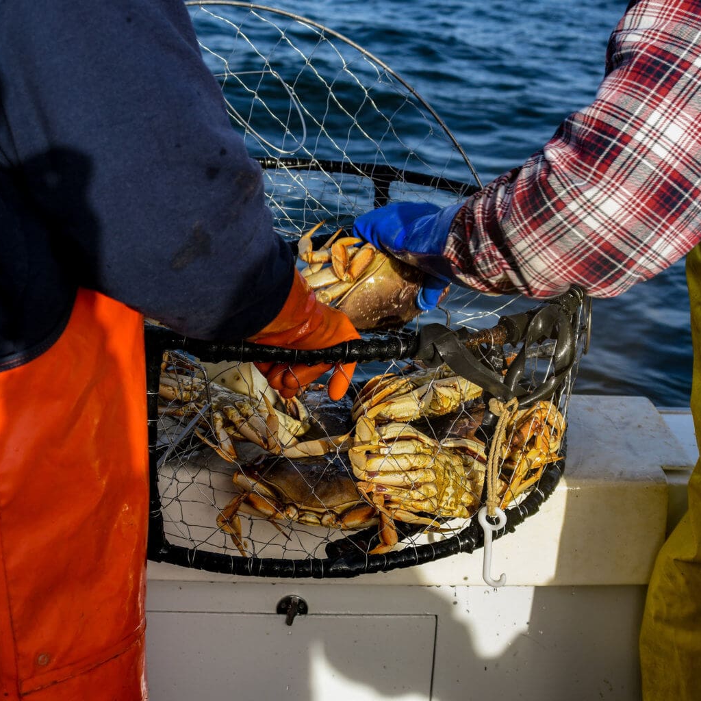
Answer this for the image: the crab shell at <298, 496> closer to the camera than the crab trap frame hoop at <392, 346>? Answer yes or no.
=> no
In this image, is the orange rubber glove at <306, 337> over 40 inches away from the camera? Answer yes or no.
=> yes
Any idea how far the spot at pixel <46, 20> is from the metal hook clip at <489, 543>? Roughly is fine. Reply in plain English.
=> distance from the spot at pixel <46, 20> to the metal hook clip at <489, 543> is roughly 101 centimetres
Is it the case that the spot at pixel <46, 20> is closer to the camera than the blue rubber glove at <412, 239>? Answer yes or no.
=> yes
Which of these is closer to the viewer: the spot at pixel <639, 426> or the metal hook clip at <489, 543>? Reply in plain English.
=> Of the spot at pixel <639, 426> and the metal hook clip at <489, 543>, the one in front from the camera's view is the metal hook clip at <489, 543>.
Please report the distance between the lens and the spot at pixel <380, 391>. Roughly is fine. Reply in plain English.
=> The distance between the lens and the spot at pixel <380, 391> is 209 centimetres.
